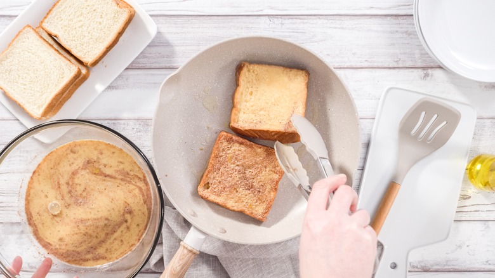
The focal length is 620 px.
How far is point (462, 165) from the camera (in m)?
0.917
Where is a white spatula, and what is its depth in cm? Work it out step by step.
Position in the image: (417, 145)
Edges: (371, 226), (441, 103)
Span in the image = √((441 - 371)² + (226 - 103)²) = 142 px
Actual span ≈ 20.3 cm
Depth = focal length · actual span / span in the image = 620 · 20.3 / 142 = 88.6 cm
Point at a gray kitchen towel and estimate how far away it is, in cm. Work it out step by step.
Position in the image: (225, 254)
Edges: (159, 243), (297, 266)
Span in the image = √((297 - 159)² + (266 - 243)²) = 140 px
Actual span ≈ 20.3 cm
Depth = focal length · actual span / span in the image = 620 · 20.3 / 140 = 89.9 cm
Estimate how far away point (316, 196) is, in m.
0.706
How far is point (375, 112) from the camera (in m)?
0.910
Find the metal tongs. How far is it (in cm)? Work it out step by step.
Position in the image: (315, 152)
Edges: (291, 118), (374, 273)
Span in the image = √((374 - 291)² + (273 - 118)²) = 176 px
Actual span ≈ 23.2 cm
Depth = focal length · actual span / span in the image = 620 · 23.2 / 176 = 81.7 cm
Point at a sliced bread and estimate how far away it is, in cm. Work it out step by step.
Position in the image: (241, 176)
Edges: (214, 146), (270, 209)
Span in the image = √((270 - 214)² + (209 - 146)²) = 84 px
Actual span ≈ 11.9 cm
Depth = focal length · actual span / span in the image = 620 · 11.9 / 84 = 87.8 cm
